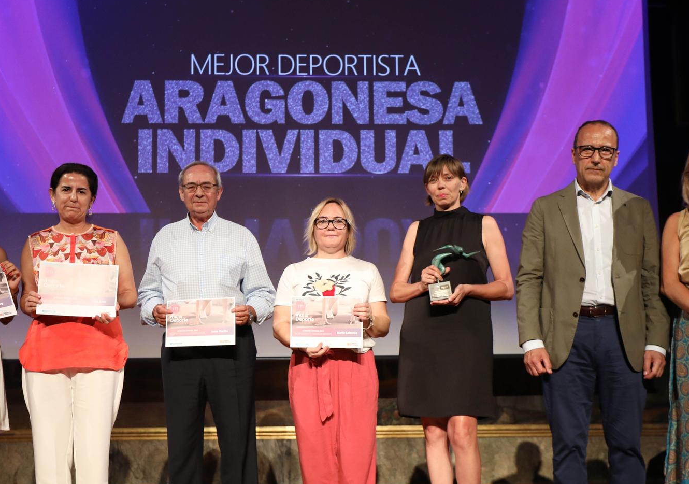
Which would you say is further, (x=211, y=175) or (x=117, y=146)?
(x=117, y=146)

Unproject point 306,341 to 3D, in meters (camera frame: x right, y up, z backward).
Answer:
(-0.15, -0.39, -3.27)

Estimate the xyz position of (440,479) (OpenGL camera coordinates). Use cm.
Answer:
(38, -94, -329)

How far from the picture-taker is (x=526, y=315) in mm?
3149

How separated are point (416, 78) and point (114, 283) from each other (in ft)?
12.2

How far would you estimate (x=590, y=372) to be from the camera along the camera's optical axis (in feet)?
10.1

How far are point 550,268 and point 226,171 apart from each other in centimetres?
352

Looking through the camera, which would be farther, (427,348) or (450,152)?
(450,152)

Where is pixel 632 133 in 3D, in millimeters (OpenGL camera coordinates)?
(2134, 798, -6288)

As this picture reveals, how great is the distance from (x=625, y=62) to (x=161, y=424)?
442 cm

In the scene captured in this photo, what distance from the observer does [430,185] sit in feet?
11.3

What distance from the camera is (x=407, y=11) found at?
21.2 feet

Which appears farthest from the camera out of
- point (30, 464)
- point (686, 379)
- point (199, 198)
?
point (30, 464)

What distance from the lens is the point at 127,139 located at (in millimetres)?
6189

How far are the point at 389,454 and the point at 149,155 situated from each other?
2819mm

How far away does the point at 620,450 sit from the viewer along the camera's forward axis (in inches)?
120

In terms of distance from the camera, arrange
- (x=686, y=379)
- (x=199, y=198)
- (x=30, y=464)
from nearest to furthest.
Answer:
(x=686, y=379)
(x=199, y=198)
(x=30, y=464)

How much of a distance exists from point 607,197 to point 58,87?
4423mm

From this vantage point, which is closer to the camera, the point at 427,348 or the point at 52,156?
the point at 427,348

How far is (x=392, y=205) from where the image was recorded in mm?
6202

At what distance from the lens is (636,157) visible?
6250 millimetres

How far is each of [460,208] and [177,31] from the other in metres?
3.62

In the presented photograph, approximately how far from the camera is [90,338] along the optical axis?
10.6 feet
